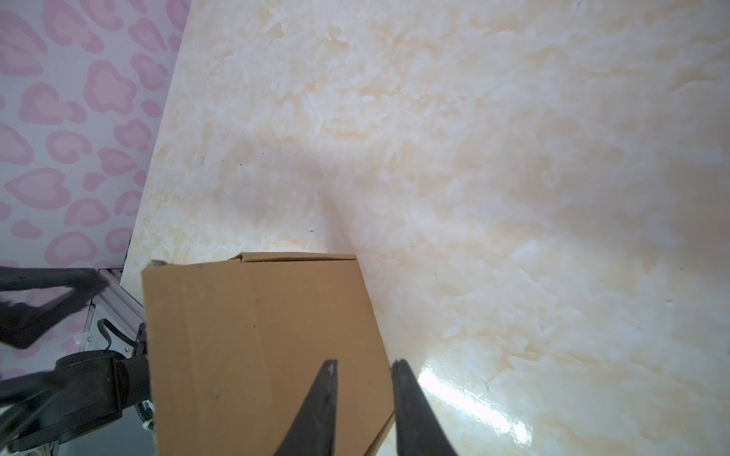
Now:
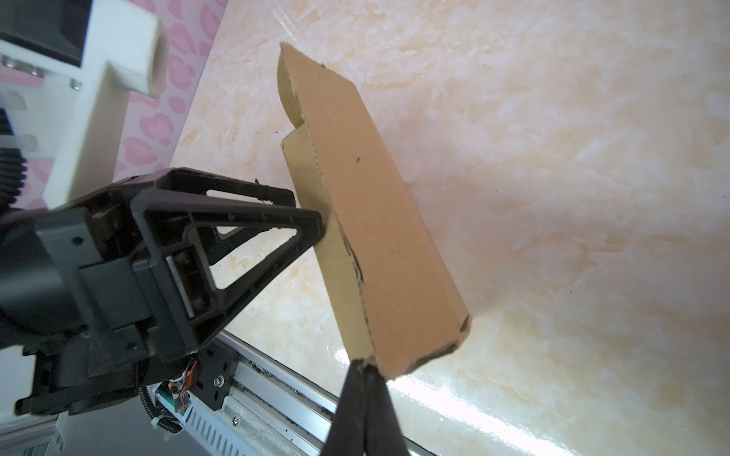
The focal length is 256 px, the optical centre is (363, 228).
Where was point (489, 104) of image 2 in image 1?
[439, 177]
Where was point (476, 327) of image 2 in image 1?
hidden
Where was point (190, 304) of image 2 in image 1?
moved
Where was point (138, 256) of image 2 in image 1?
moved
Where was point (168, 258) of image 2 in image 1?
moved
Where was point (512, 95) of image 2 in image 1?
[462, 172]
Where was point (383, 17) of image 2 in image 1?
[345, 47]
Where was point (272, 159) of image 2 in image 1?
[237, 193]
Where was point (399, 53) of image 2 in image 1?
[358, 96]
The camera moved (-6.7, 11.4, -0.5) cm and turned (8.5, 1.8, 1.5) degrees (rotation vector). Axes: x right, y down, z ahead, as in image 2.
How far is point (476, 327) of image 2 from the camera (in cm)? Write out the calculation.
Match in image 1: hidden, so can't triangulate
Depth ≈ 23.9 cm
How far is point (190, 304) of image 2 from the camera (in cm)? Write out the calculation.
Match in image 1: it moved, so can't triangulate
Depth ≈ 10.9 cm
